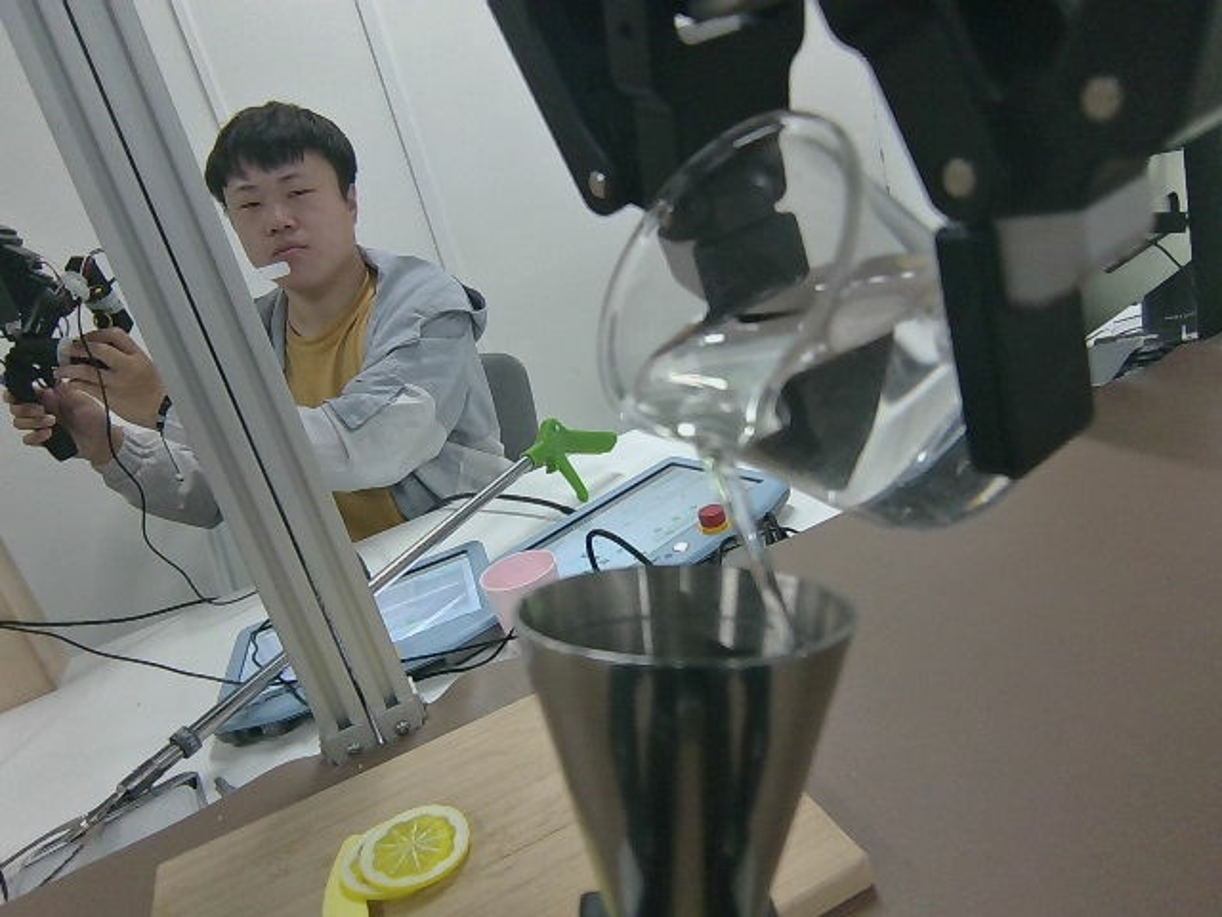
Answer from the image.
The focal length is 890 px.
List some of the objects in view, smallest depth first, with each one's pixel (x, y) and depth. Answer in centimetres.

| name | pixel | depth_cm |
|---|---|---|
| wooden cutting board | [527, 858] | 44.6 |
| yellow lemon slice | [352, 879] | 45.1 |
| aluminum profile post | [92, 69] | 45.7 |
| yellow lemon slice | [419, 847] | 46.2 |
| pink cup | [510, 577] | 85.3 |
| green reacher grabber | [552, 447] | 115.8 |
| gray chair | [508, 379] | 165.2 |

